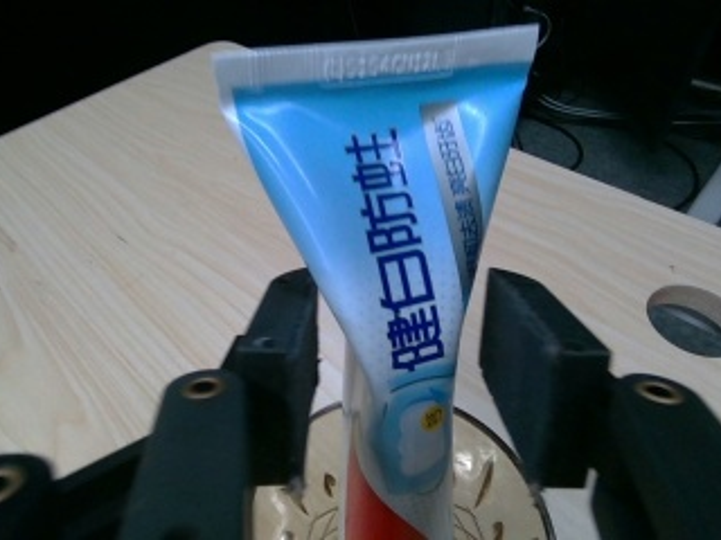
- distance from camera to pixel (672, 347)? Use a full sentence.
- In this image, the depth of pixel (672, 347) is roughly 261 millimetres.
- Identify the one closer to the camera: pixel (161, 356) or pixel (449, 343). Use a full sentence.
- Depth-wise, of pixel (161, 356) and pixel (449, 343), the nearer is pixel (449, 343).
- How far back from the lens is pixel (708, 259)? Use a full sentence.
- Pixel (708, 259) appears at a camera distance of 298 millimetres.
